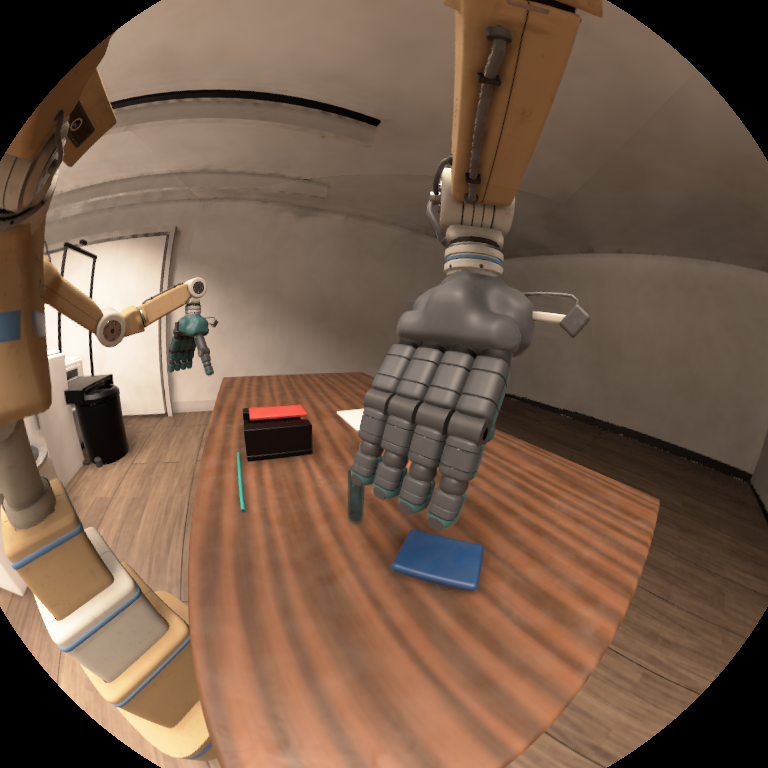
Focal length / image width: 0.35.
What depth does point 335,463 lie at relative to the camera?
58.6 centimetres

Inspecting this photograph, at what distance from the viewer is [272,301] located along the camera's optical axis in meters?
3.000

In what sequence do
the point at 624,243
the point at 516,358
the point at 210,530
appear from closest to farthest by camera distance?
the point at 210,530
the point at 624,243
the point at 516,358

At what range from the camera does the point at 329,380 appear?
1448 millimetres

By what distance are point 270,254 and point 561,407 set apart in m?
4.841

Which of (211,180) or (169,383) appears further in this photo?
(169,383)

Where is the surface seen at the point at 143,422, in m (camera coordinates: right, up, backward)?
(-2.777, -0.445, -2.186)

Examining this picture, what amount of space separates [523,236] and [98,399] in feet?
17.121

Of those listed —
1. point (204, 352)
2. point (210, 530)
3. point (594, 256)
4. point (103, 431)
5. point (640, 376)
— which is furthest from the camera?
point (594, 256)

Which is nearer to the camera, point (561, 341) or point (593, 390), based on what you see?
point (593, 390)

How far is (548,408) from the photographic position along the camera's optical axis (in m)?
3.949

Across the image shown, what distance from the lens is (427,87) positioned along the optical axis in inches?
34.79

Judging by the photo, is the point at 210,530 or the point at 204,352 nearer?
the point at 210,530

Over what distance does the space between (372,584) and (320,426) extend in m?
0.565

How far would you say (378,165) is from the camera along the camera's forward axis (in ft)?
6.336

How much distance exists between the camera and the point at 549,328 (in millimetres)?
3845

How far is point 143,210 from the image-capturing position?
1801 millimetres

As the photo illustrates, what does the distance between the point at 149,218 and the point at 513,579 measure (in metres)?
4.103

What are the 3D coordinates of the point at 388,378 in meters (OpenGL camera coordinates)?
(0.004, 0.005, -0.232)

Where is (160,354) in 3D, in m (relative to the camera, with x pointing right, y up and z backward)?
(-2.577, 0.340, -2.319)

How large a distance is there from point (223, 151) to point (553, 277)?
15.815 feet

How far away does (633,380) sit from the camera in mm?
2624

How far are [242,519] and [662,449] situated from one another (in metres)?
4.517
